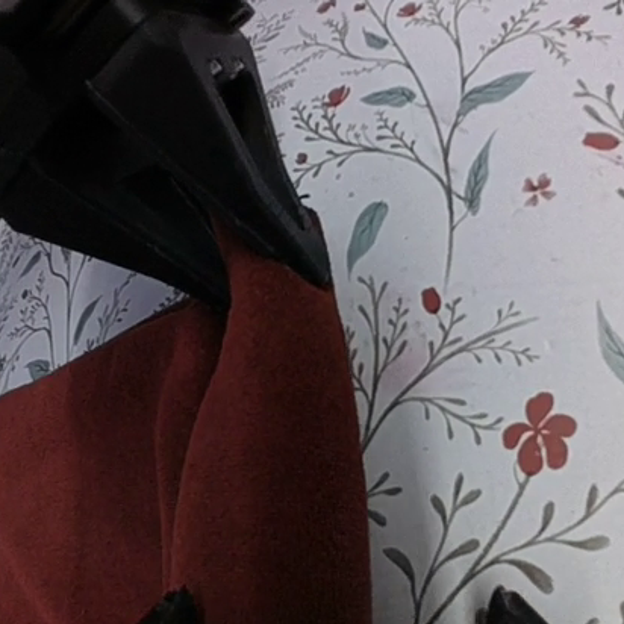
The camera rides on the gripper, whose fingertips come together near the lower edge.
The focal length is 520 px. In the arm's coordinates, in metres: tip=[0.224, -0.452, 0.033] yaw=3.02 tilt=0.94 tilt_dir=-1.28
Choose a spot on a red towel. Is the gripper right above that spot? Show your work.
Red towel: at (96, 458)
Where the gripper would land: (344, 616)
Error right in the picture ≈ -0.114 m
Error up in the picture ≈ 0.043 m
Picture right, in the arm's axes = (cos(yaw), sin(yaw)) = (cos(3.02), sin(3.02)) = (-0.993, 0.121)
Picture up, in the arm's axes = (-sin(yaw), cos(yaw)) = (-0.121, -0.993)
Move = error right × picture right + error up × picture up = -0.114 × (-0.993, 0.121) + 0.043 × (-0.121, -0.993) = (0.108, -0.056) m
Goal = tip + move = (0.224, -0.452) + (0.108, -0.056) = (0.332, -0.508) m
Distance to move = √(0.108² + (-0.056)²) = 0.122 m
Lined up (within 0.02 m)? 0.122 ≥ 0.02, so no
